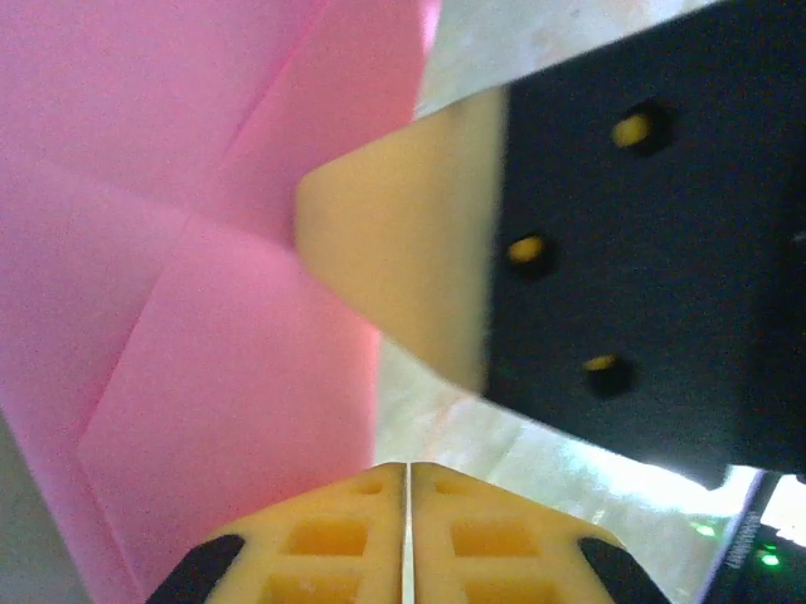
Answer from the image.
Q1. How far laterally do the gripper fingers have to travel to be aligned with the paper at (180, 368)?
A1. 3.5 cm left or so.

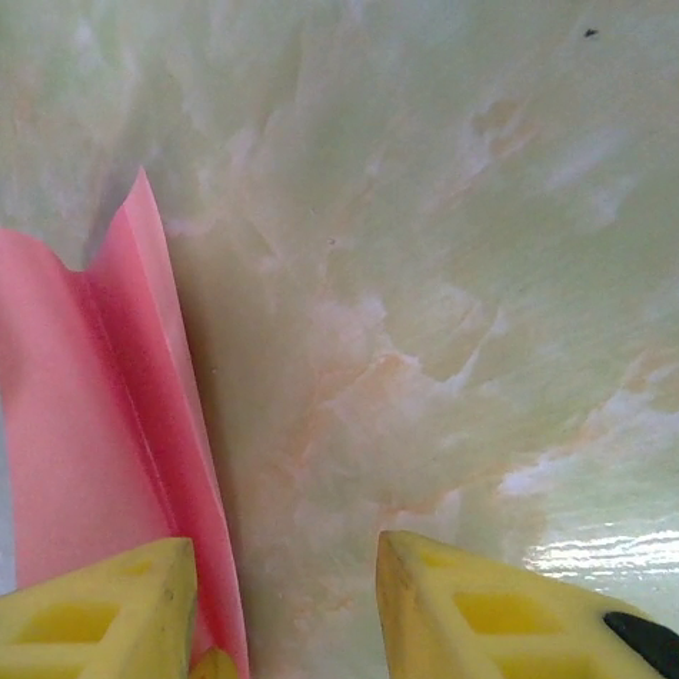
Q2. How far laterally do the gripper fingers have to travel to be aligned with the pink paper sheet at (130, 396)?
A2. 4.9 cm left or so.

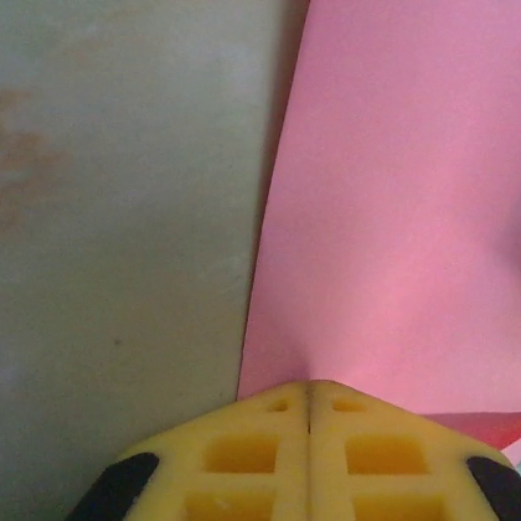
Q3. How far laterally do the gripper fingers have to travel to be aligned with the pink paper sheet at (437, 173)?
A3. 2.5 cm right or so.

